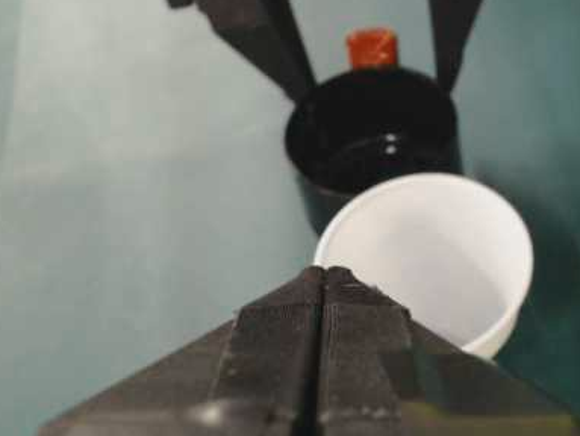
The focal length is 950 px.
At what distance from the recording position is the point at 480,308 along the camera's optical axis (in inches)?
14.88

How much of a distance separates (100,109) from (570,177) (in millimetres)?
256

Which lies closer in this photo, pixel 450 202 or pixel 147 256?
pixel 450 202

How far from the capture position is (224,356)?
0.084 meters

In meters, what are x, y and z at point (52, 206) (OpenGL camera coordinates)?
(-0.120, 0.005, -0.494)

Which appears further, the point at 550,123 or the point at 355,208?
the point at 550,123

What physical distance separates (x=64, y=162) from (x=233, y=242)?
11.8 cm

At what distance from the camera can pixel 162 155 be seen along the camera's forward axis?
50.1cm

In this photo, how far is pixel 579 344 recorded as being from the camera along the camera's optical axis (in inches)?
14.82

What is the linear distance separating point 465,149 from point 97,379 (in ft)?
0.662

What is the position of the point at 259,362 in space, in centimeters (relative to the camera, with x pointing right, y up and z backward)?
(-0.3, -1.2, -8.2)

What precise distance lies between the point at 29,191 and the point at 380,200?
0.723 ft

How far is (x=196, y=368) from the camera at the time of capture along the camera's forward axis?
0.081 metres

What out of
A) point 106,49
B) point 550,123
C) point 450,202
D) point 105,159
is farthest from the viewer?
point 106,49

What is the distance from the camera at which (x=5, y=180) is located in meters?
0.515

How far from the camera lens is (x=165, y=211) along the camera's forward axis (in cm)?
47.5

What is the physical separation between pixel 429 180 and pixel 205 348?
0.278 m

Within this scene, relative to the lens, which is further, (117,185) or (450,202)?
(117,185)

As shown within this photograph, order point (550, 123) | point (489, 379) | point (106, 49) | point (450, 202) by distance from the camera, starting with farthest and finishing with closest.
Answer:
1. point (106, 49)
2. point (550, 123)
3. point (450, 202)
4. point (489, 379)

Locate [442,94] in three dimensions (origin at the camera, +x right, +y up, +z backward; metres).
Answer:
(0.063, 0.051, -0.393)

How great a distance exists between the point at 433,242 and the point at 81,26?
305mm

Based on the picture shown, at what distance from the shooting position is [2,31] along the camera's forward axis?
0.600m

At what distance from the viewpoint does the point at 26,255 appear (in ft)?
1.566
